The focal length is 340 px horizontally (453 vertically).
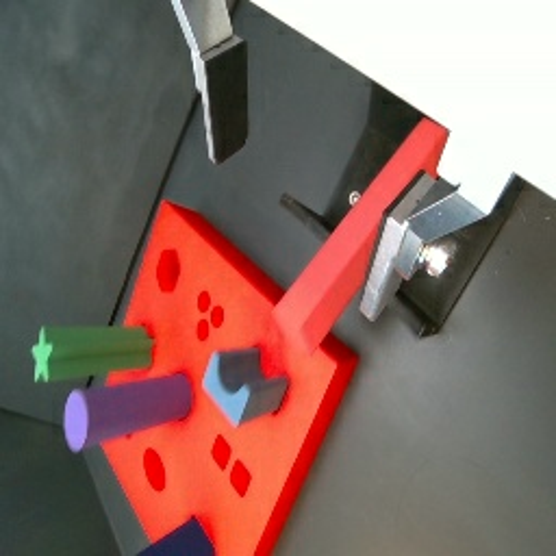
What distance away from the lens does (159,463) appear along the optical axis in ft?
1.20

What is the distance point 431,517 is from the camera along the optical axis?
0.25 meters

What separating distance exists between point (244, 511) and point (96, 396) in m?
0.14

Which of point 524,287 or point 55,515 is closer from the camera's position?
point 524,287

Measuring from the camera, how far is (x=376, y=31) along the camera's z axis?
0.244 feet

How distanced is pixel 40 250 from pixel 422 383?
0.45 m

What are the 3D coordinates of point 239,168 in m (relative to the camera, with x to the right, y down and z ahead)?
(-0.034, -0.091, 0.369)

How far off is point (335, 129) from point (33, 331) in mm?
439

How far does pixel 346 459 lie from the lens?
0.29 m

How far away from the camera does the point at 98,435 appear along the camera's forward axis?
246mm

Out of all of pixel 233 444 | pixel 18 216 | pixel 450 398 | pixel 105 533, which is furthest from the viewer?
pixel 105 533

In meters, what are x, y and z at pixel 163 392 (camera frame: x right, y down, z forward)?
(-0.094, 0.074, 0.297)

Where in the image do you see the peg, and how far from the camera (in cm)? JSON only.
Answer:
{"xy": [359, 242], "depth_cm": 20.4}

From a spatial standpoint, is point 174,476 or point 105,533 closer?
point 174,476

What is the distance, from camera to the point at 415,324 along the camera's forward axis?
7.79 inches

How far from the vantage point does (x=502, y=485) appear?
0.746 feet

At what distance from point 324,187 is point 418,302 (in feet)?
0.37

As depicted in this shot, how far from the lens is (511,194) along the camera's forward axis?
0.22 metres
